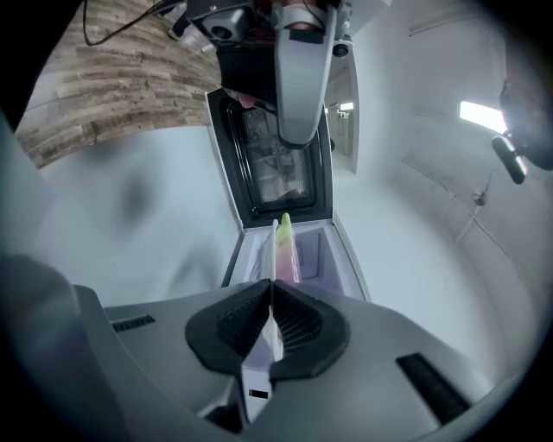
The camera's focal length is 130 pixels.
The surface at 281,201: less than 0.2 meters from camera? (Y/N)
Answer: N.
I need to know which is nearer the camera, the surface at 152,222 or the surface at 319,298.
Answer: The surface at 319,298.
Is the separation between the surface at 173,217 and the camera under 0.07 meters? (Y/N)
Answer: N.
